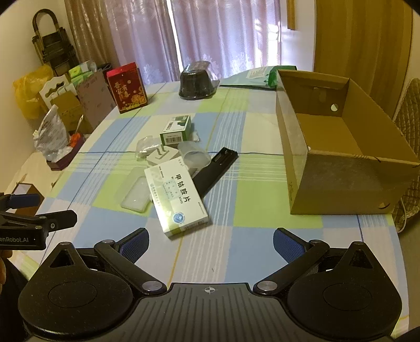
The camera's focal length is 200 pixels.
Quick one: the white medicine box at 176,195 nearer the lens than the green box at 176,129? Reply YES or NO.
YES
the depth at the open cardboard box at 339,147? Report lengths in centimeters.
About 38.3cm.
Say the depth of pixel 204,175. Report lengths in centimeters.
Looks like 36.3cm.
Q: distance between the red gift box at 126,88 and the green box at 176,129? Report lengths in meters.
~0.322m
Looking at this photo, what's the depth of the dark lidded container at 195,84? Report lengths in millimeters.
Approximately 575mm.
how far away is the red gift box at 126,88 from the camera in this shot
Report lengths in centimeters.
Close to 55.5cm.
